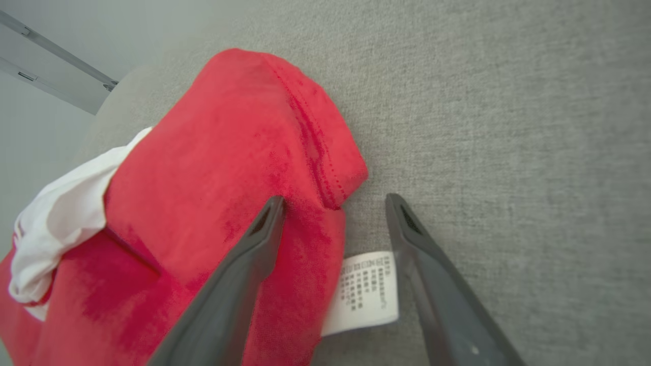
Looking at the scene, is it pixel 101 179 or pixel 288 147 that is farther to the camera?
pixel 101 179

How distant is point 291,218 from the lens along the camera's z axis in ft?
0.346

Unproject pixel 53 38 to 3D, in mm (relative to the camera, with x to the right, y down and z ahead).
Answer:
(-920, -485, 782)

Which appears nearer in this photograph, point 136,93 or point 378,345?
point 378,345

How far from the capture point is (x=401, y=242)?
0.083 m

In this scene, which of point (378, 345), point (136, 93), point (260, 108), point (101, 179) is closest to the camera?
point (378, 345)

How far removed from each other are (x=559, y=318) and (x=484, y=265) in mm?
24

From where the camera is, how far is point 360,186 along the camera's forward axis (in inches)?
4.66

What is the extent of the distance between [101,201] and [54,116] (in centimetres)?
88.4

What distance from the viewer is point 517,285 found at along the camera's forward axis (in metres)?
0.080

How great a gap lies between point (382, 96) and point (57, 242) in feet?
0.593

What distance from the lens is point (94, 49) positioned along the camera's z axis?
0.812 meters

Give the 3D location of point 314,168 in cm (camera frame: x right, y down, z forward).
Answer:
(-0.5, -0.6, 11.0)

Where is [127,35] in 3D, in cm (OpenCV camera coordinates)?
(-61.3, -45.2, 74.5)

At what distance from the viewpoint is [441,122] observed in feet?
0.365

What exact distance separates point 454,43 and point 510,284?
0.368 feet

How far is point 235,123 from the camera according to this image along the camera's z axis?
0.124 metres

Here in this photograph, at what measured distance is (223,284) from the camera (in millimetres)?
68

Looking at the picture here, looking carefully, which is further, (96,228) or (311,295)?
(96,228)

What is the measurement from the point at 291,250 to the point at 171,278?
0.227 ft

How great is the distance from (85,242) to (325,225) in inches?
5.23

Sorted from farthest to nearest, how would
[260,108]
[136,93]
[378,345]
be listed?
[136,93] → [260,108] → [378,345]

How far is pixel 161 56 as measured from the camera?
0.352 m
